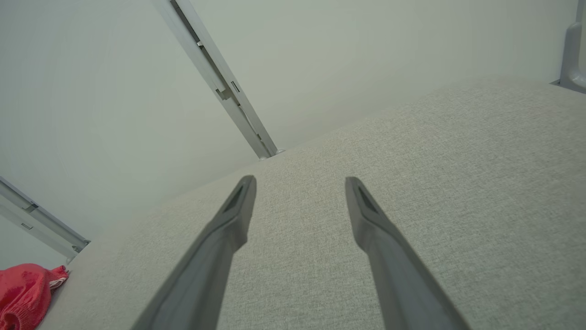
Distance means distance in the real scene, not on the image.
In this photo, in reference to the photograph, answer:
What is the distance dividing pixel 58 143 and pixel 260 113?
72.8cm

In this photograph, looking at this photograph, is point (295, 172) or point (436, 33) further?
point (436, 33)

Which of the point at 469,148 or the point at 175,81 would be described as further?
the point at 175,81

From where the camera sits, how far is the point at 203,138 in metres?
0.76

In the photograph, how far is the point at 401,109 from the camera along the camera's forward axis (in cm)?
39.2

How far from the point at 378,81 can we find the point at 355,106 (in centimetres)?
9.5

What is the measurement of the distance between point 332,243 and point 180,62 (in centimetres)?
64.9

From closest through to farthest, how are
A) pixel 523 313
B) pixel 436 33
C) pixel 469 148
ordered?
1. pixel 523 313
2. pixel 469 148
3. pixel 436 33

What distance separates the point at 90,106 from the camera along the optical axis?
2.273 ft

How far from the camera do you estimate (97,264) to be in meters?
0.44

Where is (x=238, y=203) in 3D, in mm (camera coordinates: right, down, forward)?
(-22, 15, 90)

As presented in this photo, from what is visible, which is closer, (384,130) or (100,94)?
(384,130)

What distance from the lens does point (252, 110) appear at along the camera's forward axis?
71.0cm

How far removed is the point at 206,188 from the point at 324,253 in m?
0.34

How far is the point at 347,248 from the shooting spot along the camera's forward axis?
221mm

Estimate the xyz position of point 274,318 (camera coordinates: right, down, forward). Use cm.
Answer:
(-1.7, 13.9, 20.2)

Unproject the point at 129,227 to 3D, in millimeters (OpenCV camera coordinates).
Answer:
(-383, 148, 519)

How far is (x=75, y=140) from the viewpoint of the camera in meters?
0.76

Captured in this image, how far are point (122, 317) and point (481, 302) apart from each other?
0.39m

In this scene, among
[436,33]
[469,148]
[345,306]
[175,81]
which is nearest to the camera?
[345,306]

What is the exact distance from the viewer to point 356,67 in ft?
2.09

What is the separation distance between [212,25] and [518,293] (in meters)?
0.72

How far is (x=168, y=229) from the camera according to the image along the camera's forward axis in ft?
1.34
